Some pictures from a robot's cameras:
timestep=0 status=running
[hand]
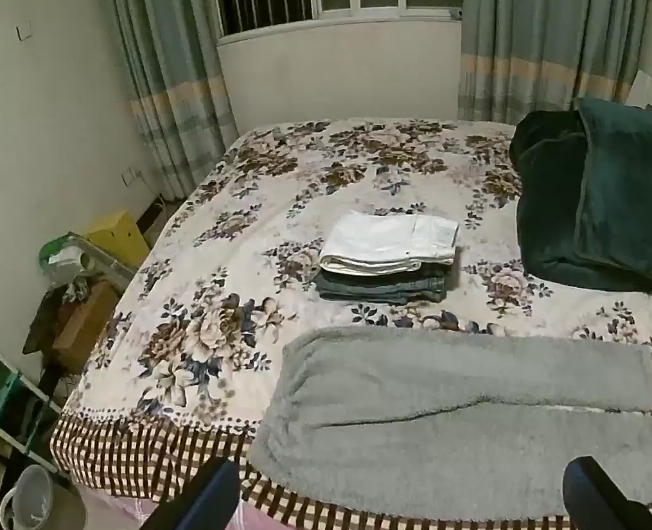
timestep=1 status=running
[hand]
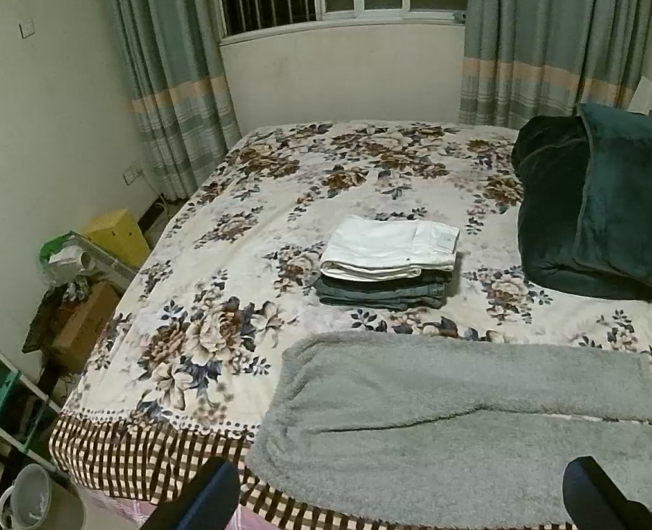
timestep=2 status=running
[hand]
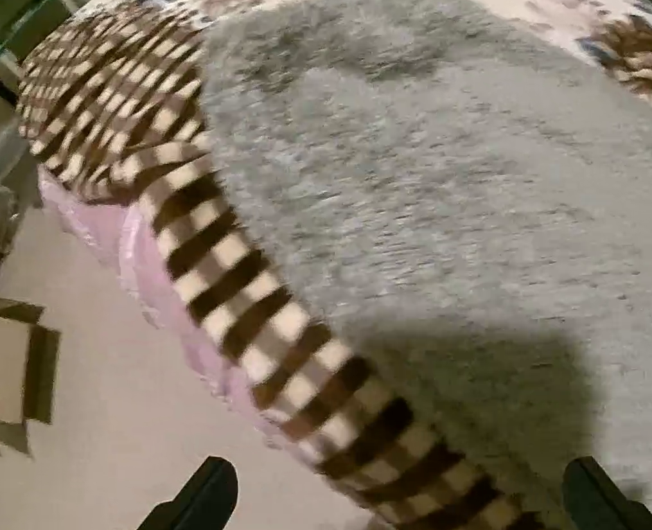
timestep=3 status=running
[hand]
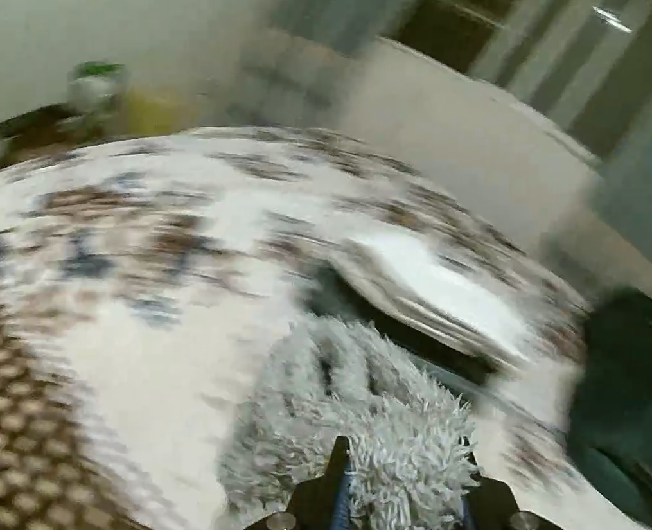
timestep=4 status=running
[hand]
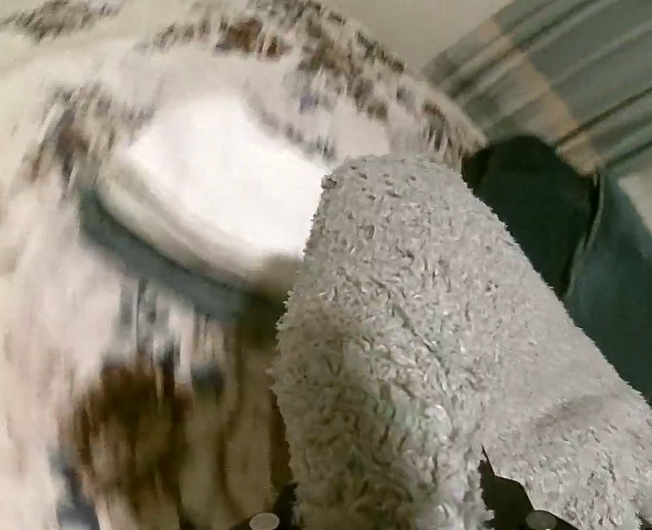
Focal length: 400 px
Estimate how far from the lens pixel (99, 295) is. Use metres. It's about 0.40 meters away.
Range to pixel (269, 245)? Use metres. I'd estimate 0.39 meters.
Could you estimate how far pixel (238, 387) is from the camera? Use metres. That's 0.44 meters.
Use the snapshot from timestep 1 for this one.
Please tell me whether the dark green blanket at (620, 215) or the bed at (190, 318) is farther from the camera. I'd go with the bed.
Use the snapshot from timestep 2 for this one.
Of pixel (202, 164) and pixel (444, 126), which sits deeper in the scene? Pixel (202, 164), by depth.
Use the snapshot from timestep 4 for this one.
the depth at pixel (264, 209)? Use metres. Maybe 0.41 meters.
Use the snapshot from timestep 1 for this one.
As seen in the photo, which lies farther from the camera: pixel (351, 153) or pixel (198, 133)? I'd go with pixel (198, 133).
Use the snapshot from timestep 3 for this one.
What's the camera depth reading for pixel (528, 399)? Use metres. Its depth is about 0.69 meters.
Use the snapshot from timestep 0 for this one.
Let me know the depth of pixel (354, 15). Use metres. About 1.82 meters from the camera.
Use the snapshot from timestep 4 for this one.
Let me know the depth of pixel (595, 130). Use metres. 1.30 meters.
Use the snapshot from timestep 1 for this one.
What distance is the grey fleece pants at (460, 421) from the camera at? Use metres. Around 0.70 meters.
